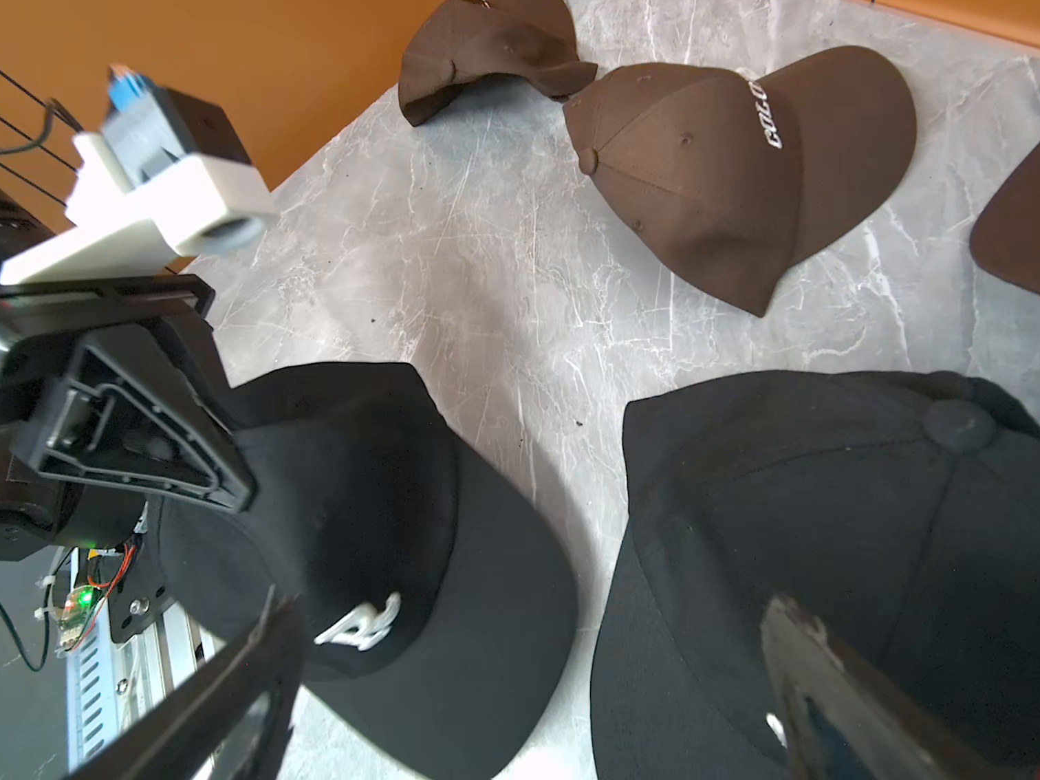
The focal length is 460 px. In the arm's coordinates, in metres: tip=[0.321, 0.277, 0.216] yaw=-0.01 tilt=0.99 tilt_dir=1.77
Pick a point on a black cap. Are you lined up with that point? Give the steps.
Black cap: pixel (384, 529)
Where the gripper would land, going straight down: (639, 625)
Error right in the picture ≈ -0.123 m
Error up in the picture ≈ 0.041 m
Picture right, in the arm's axes = (cos(yaw), sin(yaw)) = (cos(-0.01), sin(-0.01)) = (1.000, -0.010)
Picture up, in the arm's axes = (-sin(yaw), cos(yaw)) = (0.010, 1.000)
Move = error right × picture right + error up × picture up = -0.123 × (1.000, -0.010) + 0.041 × (0.010, 1.000) = (-0.123, 0.042) m
New position = tip + move = (0.321, 0.277) + (-0.123, 0.042) = (0.198, 0.319) m
Length of the move = √((-0.123)² + 0.042²) = 0.130 m
Lined up (within 0.02 m)? 0.130 ≥ 0.02, so no
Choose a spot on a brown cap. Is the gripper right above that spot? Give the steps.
Brown cap: pixel (742, 170)
Where the gripper would land, going straight down: (639, 625)
Error right in the picture ≈ 0.092 m
Error up in the picture ≈ 0.229 m
Picture right, in the arm's axes = (cos(yaw), sin(yaw)) = (cos(-0.01), sin(-0.01)) = (1.000, -0.010)
Picture up, in the arm's axes = (-sin(yaw), cos(yaw)) = (0.010, 1.000)
Move = error right × picture right + error up × picture up = 0.092 × (1.000, -0.010) + 0.229 × (0.010, 1.000) = (0.094, 0.228) m
New position = tip + move = (0.321, 0.277) + (0.094, 0.228) = (0.415, 0.505) m
Length of the move = √(0.094² + 0.228²) = 0.247 m
Lined up (within 0.02 m)? 0.247 ≥ 0.02, so no
